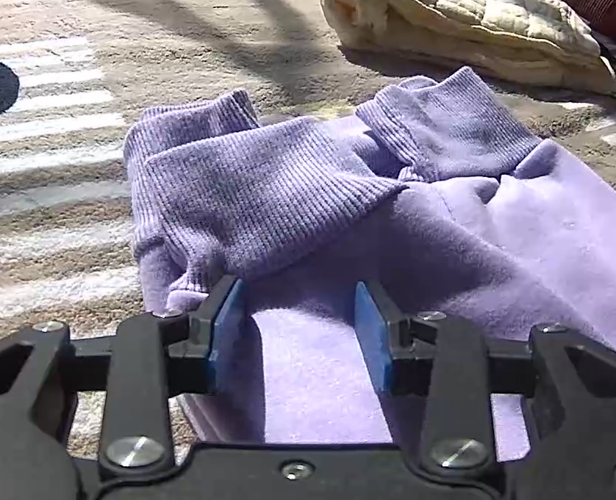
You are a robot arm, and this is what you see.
pixel (458,214) observed depth (cm): 20
pixel (223,25) range from camera (cm): 34
true distance pixel (458,214) to pixel (223,25) (cm): 22
nearer of pixel (145,103) and pixel (106,187): pixel (106,187)
d(pixel (106,187), pixel (391,124)) (cm): 12
pixel (391,124) z distance from camera (cm): 23
